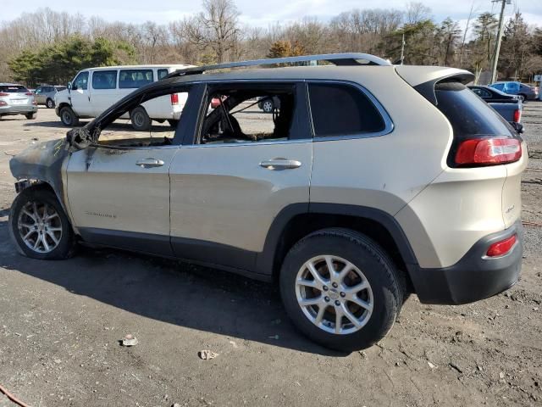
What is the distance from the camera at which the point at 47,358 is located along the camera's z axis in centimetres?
282

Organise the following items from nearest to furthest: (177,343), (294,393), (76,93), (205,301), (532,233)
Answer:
(294,393), (177,343), (205,301), (532,233), (76,93)

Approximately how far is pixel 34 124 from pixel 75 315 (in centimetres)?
1812

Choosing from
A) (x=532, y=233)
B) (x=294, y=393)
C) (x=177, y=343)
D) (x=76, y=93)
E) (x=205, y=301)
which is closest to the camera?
(x=294, y=393)

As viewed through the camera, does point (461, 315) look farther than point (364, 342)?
Yes

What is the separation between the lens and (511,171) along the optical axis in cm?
261

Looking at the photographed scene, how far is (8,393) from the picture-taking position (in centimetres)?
249

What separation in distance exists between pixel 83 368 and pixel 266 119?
3.15 metres

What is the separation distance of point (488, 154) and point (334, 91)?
1009 millimetres

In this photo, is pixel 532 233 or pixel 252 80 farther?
pixel 532 233

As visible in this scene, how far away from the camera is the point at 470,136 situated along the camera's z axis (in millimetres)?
2510

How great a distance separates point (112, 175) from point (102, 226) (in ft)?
1.63

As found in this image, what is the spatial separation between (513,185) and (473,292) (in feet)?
2.33

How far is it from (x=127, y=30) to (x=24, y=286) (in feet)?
240

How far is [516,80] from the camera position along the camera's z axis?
5150cm

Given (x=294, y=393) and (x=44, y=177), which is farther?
(x=44, y=177)

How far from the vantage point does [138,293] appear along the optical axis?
371 cm

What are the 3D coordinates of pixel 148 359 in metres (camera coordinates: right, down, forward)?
(-0.78, 1.00, 2.84)

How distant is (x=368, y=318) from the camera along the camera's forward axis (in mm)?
2738

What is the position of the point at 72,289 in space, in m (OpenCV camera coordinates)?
(-1.69, 0.73, 3.76)

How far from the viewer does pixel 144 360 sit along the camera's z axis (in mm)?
2816

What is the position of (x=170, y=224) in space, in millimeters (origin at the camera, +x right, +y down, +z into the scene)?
(-782, 162, 3445)

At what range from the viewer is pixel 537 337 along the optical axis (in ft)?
9.92
